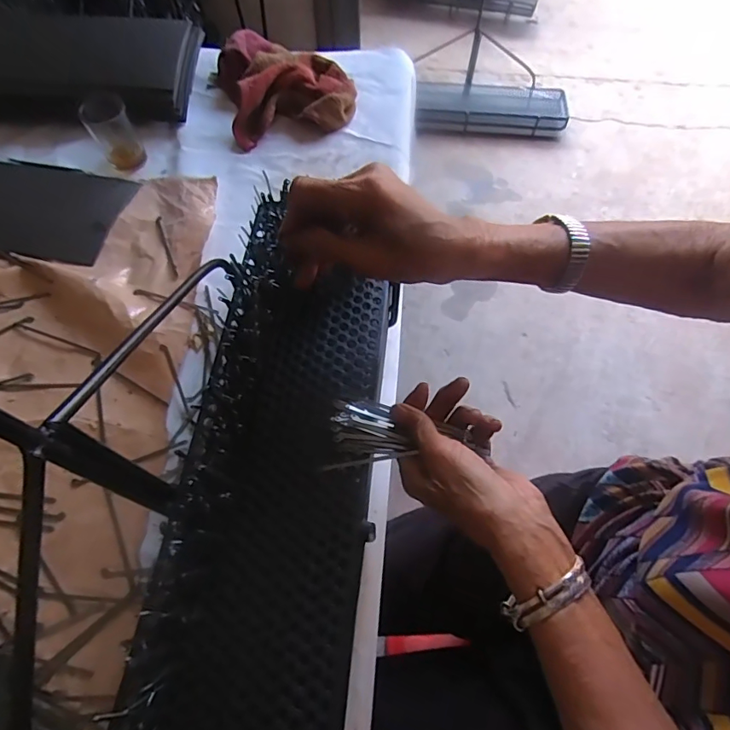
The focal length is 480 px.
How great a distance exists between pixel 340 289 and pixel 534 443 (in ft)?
2.785

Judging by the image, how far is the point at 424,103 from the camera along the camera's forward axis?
5.135ft

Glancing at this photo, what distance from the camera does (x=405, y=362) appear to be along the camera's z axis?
120.2 cm

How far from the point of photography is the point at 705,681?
28.0 cm

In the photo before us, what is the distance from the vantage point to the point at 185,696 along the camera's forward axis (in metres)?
0.303

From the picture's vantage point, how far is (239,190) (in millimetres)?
633

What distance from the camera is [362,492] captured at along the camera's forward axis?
0.362 metres

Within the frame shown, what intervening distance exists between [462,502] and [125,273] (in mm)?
464

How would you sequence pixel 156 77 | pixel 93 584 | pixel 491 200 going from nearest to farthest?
pixel 93 584
pixel 156 77
pixel 491 200

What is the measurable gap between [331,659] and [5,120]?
33.48 inches

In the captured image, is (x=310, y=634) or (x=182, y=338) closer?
(x=310, y=634)

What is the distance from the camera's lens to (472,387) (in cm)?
119.1

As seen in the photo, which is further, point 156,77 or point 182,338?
point 156,77

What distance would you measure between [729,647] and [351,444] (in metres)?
0.255

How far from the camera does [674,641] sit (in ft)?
0.991

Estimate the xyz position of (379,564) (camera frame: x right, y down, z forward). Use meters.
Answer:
(0.013, 0.176, 0.421)

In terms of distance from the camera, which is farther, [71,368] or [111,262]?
[111,262]

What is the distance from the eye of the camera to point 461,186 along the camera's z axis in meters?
1.507

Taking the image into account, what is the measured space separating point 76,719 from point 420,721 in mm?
288

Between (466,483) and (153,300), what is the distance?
40.0 cm

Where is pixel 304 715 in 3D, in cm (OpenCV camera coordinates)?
(-3.8, 21.9, 29.9)

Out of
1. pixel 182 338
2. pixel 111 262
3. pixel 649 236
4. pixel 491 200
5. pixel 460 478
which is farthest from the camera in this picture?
pixel 491 200

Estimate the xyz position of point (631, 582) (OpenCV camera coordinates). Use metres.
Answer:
(0.196, 0.160, 0.352)
